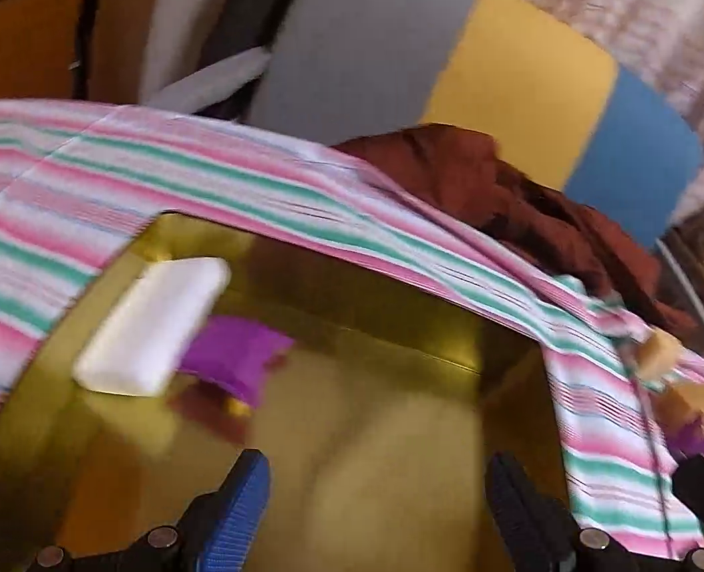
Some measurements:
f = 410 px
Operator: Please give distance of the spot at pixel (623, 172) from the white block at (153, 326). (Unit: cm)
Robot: 108.7 cm.
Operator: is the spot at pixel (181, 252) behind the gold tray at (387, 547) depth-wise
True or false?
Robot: True.
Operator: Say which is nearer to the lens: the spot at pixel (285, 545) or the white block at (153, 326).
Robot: The spot at pixel (285, 545).
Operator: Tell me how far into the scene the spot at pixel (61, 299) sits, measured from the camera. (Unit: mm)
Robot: 227 mm.
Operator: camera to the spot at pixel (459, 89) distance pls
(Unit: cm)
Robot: 83.0 cm.
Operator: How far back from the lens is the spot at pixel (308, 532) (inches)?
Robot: 7.0 in.
